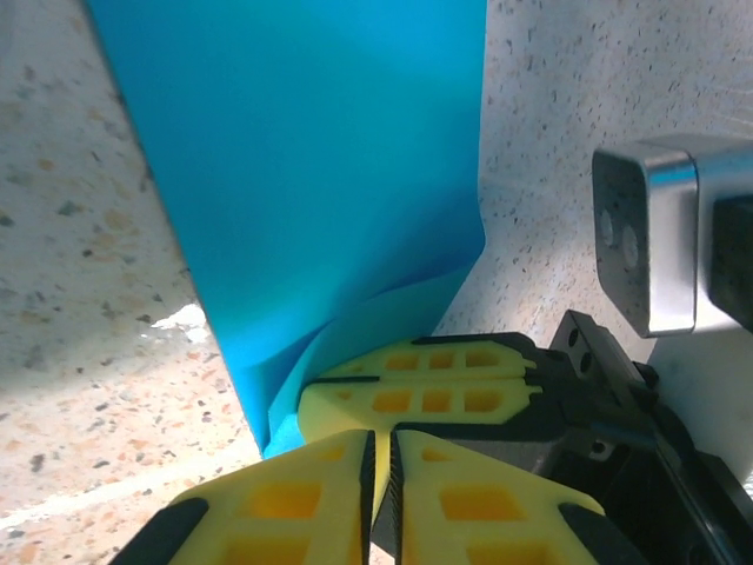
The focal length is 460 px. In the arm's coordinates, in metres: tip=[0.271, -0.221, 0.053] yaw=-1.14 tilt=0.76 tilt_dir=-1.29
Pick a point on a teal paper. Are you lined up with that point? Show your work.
Teal paper: pixel (307, 128)
Going straight down, the gripper lands at: (270, 347)
Gap right in the picture: about 0.018 m
Gap up in the picture: about 0.053 m
Picture right, in the arm's axes = (cos(yaw), sin(yaw)) = (cos(-1.14), sin(-1.14)) = (0.418, -0.909)
Picture up, in the arm's axes = (-sin(yaw), cos(yaw)) = (0.909, 0.418)
Move = gap right * picture right + gap up * picture up = 0.018 * (0.418, -0.909) + 0.053 * (0.909, 0.418) = (0.056, 0.006) m
Goal = tip + move = (0.271, -0.221) + (0.056, 0.006) = (0.327, -0.215) m
Distance to move = sqrt(0.056^2 + 0.006^2) = 0.056 m
Lined up (within 0.02 m)? 0.056 >= 0.02, so no
